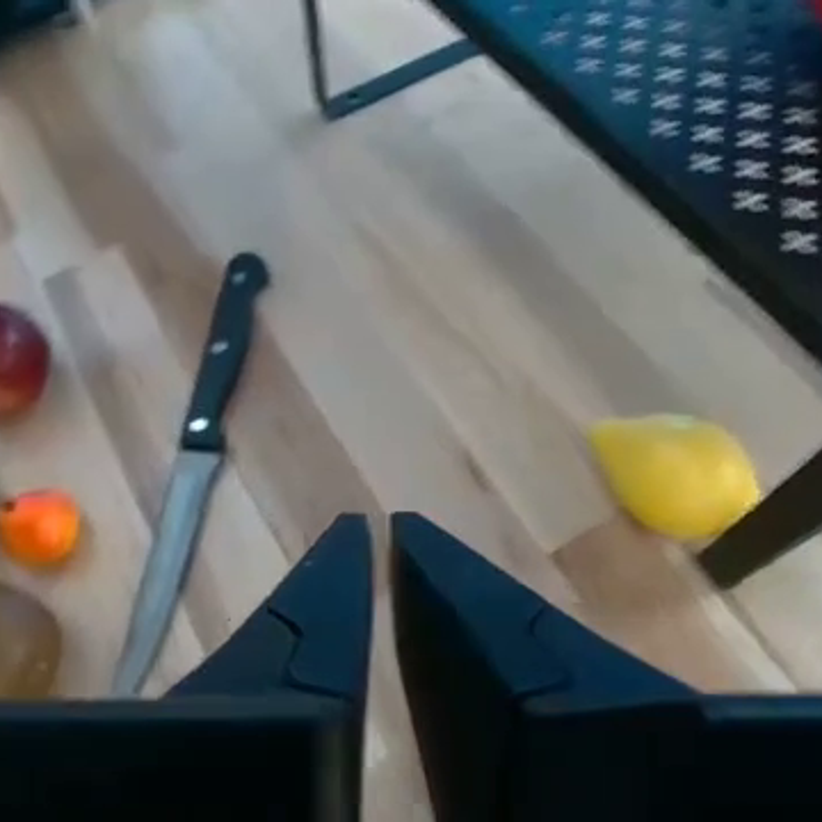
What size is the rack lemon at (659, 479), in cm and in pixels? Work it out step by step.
Actual size ≈ 4.7 cm
Edge pixels: (614, 502), (737, 440)
Apparent size = sqrt((737 - 614)^2 + (502 - 440)^2) = 138 px
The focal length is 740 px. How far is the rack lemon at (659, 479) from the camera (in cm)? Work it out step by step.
Distance = focal length * actual size / apparent size = 740 * 4.7 / 138 = 25.2 cm
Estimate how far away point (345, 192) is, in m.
0.390
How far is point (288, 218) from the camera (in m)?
0.387
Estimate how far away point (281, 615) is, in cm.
7.2
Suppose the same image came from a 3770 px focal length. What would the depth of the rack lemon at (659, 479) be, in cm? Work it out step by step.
Distance = focal length * actual size / apparent size = 3770 * 4.7 / 138 = 128.4 cm
